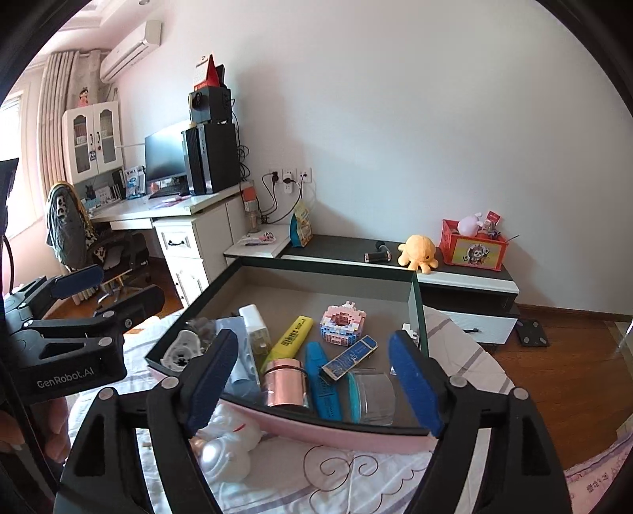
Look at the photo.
Q1. 200 cm: is pixel (312, 61) farther than that from the camera?
[a] No
[b] Yes
A1. a

Q2. What's the camera's distance to pixel (239, 206)?
[a] 528 cm
[b] 129 cm
[c] 330 cm
[d] 206 cm
A2. b

Q3. Tell which is farther away: pixel (414, 169) or pixel (290, 263).
[a] pixel (290, 263)
[b] pixel (414, 169)
A3. b

Q4. Looking at this photo, what's the depth of pixel (131, 428)?
[a] 10 cm
[b] 3 cm
[c] 2 cm
[d] 6 cm
A4. d

Q5. How far is pixel (368, 248) from me, looking through this camera?
[a] 123 cm
[b] 80 cm
A5. a

Q6. Tell me the distance between the camera and pixel (502, 273).
[a] 293 cm
[b] 95 cm
[c] 167 cm
A6. b

Q7. what is distance between pixel (131, 428) and pixel (290, 263)
[a] 33 cm
[b] 62 cm
A7. a

